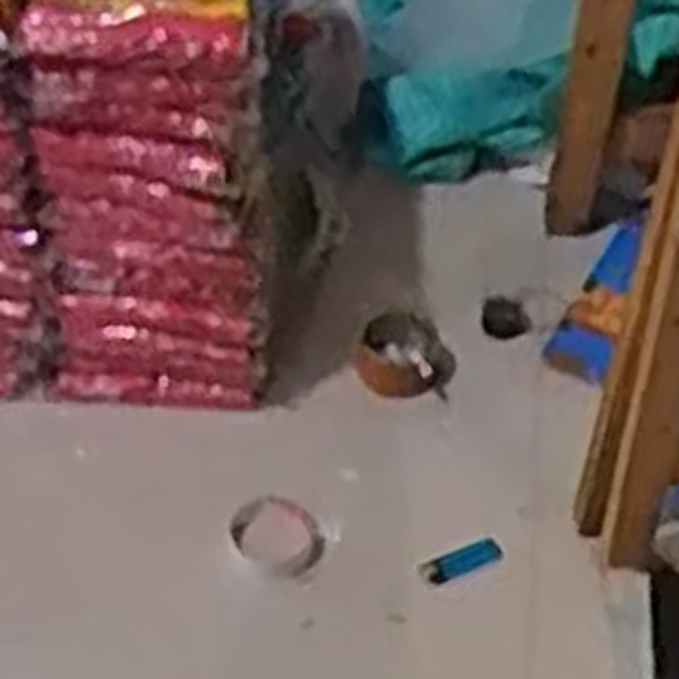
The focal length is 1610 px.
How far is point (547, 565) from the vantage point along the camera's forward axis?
4.812 ft

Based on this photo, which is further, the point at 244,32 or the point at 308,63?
the point at 308,63

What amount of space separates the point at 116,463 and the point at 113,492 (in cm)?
3.7

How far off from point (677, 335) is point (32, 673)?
0.627 m

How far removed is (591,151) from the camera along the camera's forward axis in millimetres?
1802

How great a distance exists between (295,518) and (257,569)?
2.45 inches

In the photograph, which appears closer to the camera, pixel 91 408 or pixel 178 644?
pixel 178 644

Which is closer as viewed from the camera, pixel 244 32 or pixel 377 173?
pixel 244 32

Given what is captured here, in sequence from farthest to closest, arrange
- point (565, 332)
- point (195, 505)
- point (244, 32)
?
1. point (565, 332)
2. point (195, 505)
3. point (244, 32)

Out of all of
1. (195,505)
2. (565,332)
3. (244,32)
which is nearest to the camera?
(244,32)

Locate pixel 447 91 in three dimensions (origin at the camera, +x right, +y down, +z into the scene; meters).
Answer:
(0.127, -0.288, 1.907)

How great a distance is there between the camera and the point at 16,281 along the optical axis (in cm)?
149.2

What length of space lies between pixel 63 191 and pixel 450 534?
467 mm

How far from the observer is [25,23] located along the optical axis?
1321 mm

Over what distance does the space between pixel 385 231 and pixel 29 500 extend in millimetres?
495

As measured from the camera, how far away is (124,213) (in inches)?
57.10

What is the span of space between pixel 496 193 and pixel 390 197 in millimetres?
124

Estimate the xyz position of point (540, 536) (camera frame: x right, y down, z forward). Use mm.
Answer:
(189, 184, 1493)

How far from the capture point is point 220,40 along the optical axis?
135.5 cm

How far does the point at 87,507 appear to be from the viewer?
1520 mm

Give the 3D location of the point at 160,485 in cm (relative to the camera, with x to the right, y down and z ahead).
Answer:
(-17.0, 13.9, 153.2)

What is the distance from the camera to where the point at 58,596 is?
1.454m

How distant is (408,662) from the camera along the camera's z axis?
1.398 m
